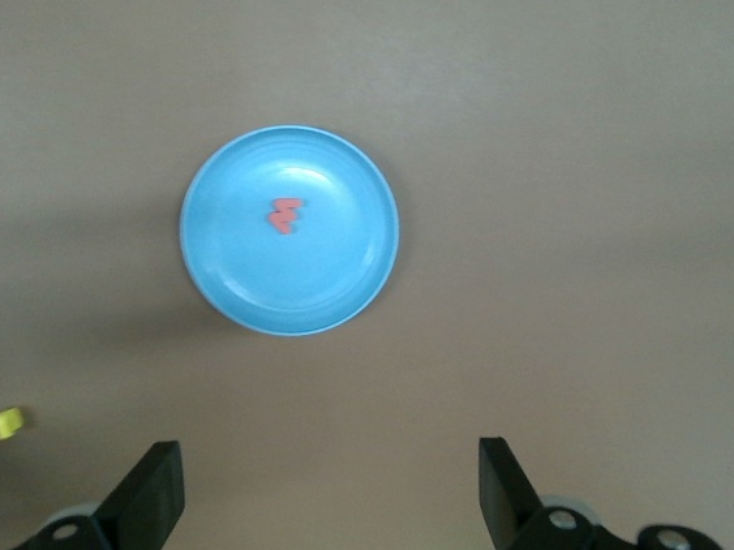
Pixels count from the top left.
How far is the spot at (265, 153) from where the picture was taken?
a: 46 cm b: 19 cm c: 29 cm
a: 46 cm

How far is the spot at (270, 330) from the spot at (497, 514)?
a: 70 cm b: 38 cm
b: 38 cm

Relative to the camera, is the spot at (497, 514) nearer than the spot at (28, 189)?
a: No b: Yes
b: Yes

